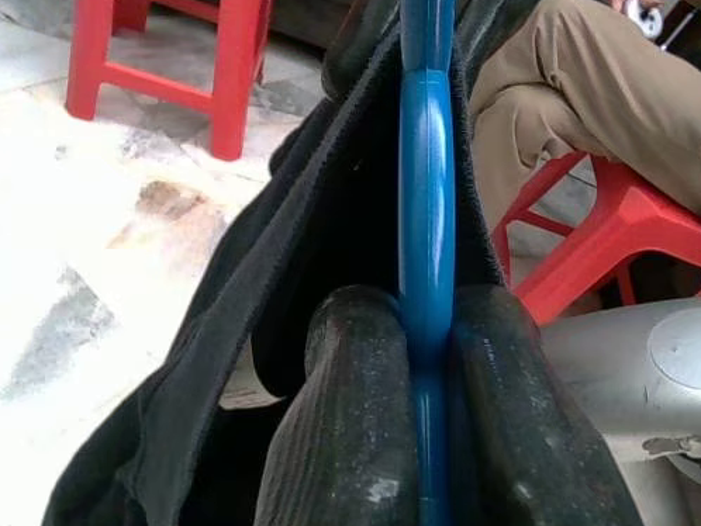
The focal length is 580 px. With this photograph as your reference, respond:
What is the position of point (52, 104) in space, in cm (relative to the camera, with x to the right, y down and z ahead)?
(-56.3, -30.0, 111.1)

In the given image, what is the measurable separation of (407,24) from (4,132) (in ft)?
3.75

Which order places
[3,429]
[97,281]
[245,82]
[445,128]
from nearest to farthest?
[445,128] → [3,429] → [97,281] → [245,82]

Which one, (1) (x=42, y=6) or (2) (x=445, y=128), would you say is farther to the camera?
(1) (x=42, y=6)

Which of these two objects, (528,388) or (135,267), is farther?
(135,267)

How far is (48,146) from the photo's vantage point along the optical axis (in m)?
1.05

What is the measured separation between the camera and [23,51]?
1170mm

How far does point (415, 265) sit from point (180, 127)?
1.22m

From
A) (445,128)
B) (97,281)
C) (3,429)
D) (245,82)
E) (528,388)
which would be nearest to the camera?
(528,388)

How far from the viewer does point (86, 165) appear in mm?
1056

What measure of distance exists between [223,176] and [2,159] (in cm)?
37.7

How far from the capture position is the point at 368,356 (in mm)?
70

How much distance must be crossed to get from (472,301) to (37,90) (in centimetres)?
124.9

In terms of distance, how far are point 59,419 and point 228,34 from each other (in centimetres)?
69.5

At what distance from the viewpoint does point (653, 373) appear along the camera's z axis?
27.6cm

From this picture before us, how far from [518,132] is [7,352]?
808 millimetres

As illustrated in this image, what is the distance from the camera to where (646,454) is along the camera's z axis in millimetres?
301

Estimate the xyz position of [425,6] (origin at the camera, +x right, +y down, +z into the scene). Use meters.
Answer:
(0.011, -0.039, 0.086)

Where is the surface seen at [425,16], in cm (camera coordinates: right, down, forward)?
(1.2, -3.7, 8.7)

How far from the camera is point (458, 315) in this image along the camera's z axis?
0.270 ft

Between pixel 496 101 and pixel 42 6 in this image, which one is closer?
pixel 496 101

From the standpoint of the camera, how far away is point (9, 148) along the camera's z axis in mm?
1017

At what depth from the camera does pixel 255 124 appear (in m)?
1.31
